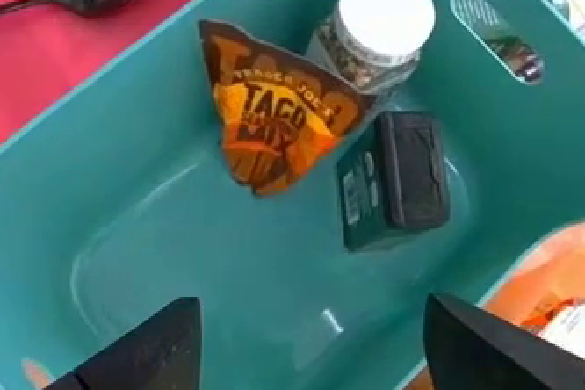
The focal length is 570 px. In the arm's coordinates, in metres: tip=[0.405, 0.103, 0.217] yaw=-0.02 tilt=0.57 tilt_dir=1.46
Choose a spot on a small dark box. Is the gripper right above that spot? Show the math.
Small dark box: pixel (403, 178)
Where the gripper would land: (267, 343)
Error right in the picture ≈ 0.061 m
Error up in the picture ≈ 0.075 m
Picture right, in the arm's axes = (cos(yaw), sin(yaw)) = (cos(-0.02), sin(-0.02)) = (1.000, -0.020)
Picture up, in the arm's axes = (-sin(yaw), cos(yaw)) = (0.020, 1.000)
Move = error right * picture right + error up * picture up = 0.061 * (1.000, -0.020) + 0.075 * (0.020, 1.000) = (0.062, 0.074) m
New position = tip + move = (0.405, 0.103) + (0.062, 0.074) = (0.467, 0.177) m
Length of the move = sqrt(0.062^2 + 0.074^2) = 0.097 m
Lined up (within 0.02 m)? 0.097 >= 0.02, so no
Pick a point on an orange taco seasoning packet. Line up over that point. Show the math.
Orange taco seasoning packet: pixel (273, 127)
Where the gripper would land: (267, 343)
Error right in the picture ≈ 0.000 m
Error up in the picture ≈ 0.107 m
Picture right, in the arm's axes = (cos(yaw), sin(yaw)) = (cos(-0.02), sin(-0.02)) = (1.000, -0.020)
Picture up, in the arm's axes = (-sin(yaw), cos(yaw)) = (0.020, 1.000)
Move = error right * picture right + error up * picture up = 0.000 * (1.000, -0.020) + 0.107 * (0.020, 1.000) = (0.002, 0.107) m
New position = tip + move = (0.405, 0.103) + (0.002, 0.107) = (0.407, 0.210) m
Length of the move = sqrt(0.002^2 + 0.107^2) = 0.107 m
Lined up already (within 0.02 m)? 0.107 >= 0.02, so no
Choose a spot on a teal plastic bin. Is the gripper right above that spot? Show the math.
Teal plastic bin: pixel (116, 297)
Where the gripper would land: (267, 343)
Error right in the picture ≈ -0.085 m
Error up in the picture ≈ 0.024 m
Picture right, in the arm's axes = (cos(yaw), sin(yaw)) = (cos(-0.02), sin(-0.02)) = (1.000, -0.020)
Picture up, in the arm's axes = (-sin(yaw), cos(yaw)) = (0.020, 1.000)
Move = error right * picture right + error up * picture up = -0.085 * (1.000, -0.020) + 0.024 * (0.020, 1.000) = (-0.085, 0.026) m
New position = tip + move = (0.405, 0.103) + (-0.085, 0.026) = (0.320, 0.129) m
Length of the move = sqrt((-0.085)^2 + 0.026^2) = 0.089 m
Lined up (within 0.02 m)? 0.089 >= 0.02, so no
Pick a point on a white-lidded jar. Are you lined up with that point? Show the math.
White-lidded jar: pixel (380, 14)
Where the gripper would land: (267, 343)
Error right in the picture ≈ 0.046 m
Error up in the picture ≈ 0.143 m
Picture right, in the arm's axes = (cos(yaw), sin(yaw)) = (cos(-0.02), sin(-0.02)) = (1.000, -0.020)
Picture up, in the arm's axes = (-sin(yaw), cos(yaw)) = (0.020, 1.000)
Move = error right * picture right + error up * picture up = 0.046 * (1.000, -0.020) + 0.143 * (0.020, 1.000) = (0.049, 0.142) m
New position = tip + move = (0.405, 0.103) + (0.049, 0.142) = (0.454, 0.245) m
Length of the move = sqrt(0.049^2 + 0.142^2) = 0.150 m
Lined up (within 0.02 m)? 0.150 >= 0.02, so no
